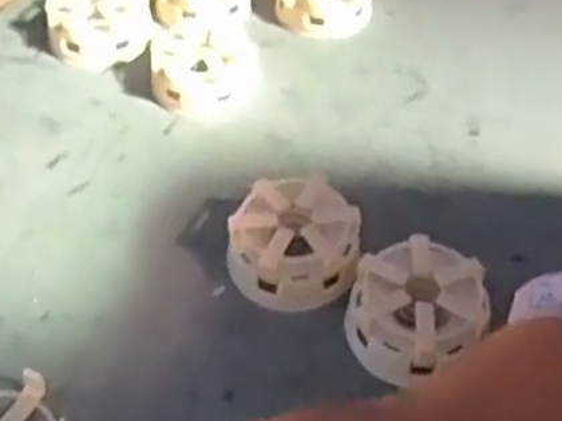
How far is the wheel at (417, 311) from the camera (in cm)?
40.9
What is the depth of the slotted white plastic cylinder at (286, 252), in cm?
44.1
